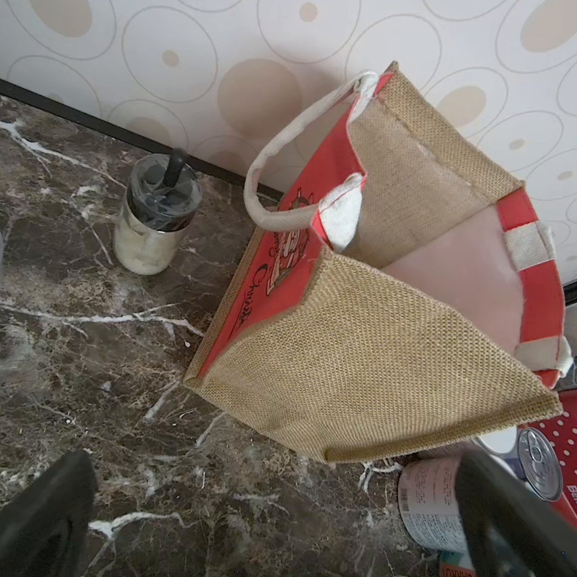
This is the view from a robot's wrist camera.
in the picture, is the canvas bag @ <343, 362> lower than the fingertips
no
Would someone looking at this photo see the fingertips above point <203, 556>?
yes
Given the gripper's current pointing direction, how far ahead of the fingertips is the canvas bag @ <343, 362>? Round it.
about 15 cm
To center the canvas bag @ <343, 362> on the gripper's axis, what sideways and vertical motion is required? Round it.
right by 5 cm and down by 10 cm
